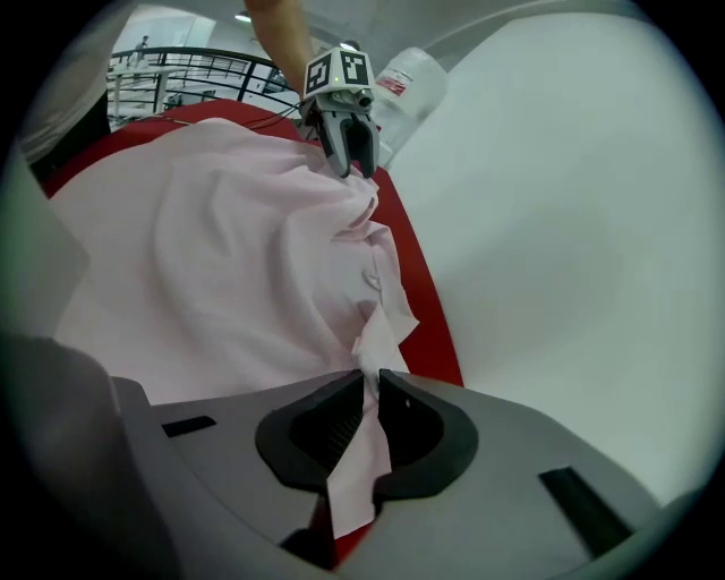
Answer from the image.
What's the depth to the spot at pixel [470, 384]? (Unit: centimeters) about 23.2 centimeters
Let me know the depth of the spot at pixel [281, 352]. (Unit: centimeters) about 12.4 centimeters
Of the two, the spot at pixel [337, 221] and the spot at pixel [483, 201], which is closest to the camera? the spot at pixel [337, 221]
Which is more close to camera, the spot at pixel [475, 153] or the spot at pixel [286, 342]? the spot at pixel [286, 342]
Give the depth of the spot at pixel [238, 215] relative to the camera. (Unit: centimeters) about 15.6 centimeters
